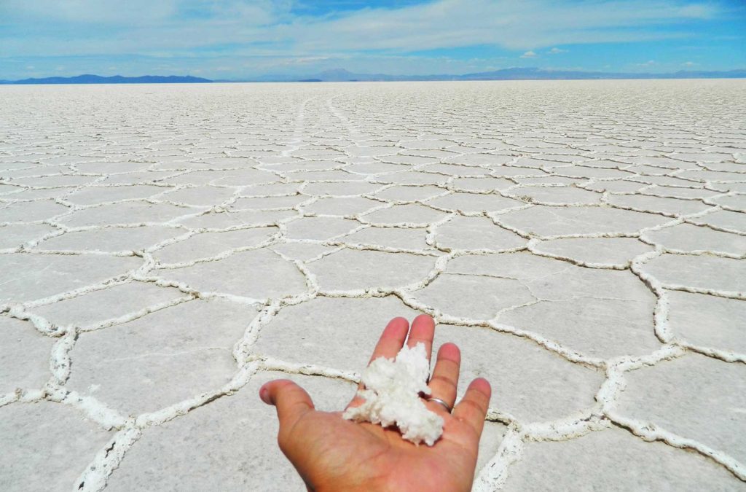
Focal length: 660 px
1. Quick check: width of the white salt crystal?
0.067 m
